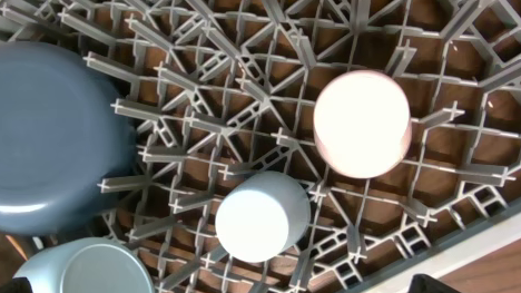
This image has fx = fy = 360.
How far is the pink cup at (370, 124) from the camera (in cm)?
21.8
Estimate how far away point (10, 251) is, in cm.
48.7
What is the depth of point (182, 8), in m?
0.380
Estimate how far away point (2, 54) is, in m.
0.335
